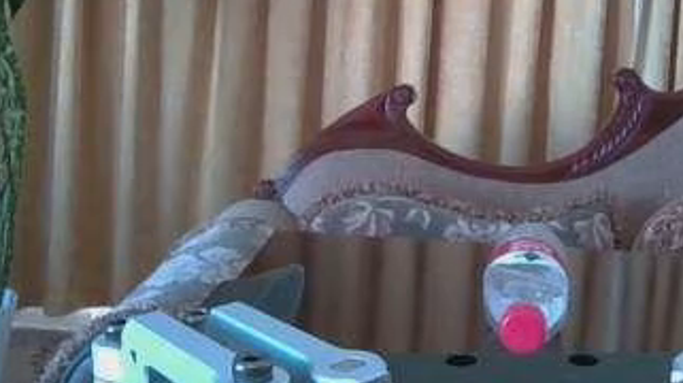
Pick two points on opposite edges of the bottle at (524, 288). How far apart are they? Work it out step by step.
Real size ≈ 6.5 cm
Edge pixels: (484, 288), (569, 288)
Size in pixels = 569 − 484 = 85 px
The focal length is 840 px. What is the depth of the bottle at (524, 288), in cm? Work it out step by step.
Distance from the camera = focal length × real size / size in pixels = 840 × 6.5 / 85 = 64.2 cm
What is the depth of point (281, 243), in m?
0.872
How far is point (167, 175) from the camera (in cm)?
260.0
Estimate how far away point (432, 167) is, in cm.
205.6
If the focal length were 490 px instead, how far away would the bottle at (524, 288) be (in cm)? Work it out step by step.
Distance from the camera = focal length × real size / size in pixels = 490 × 6.5 / 85 = 37.5 cm
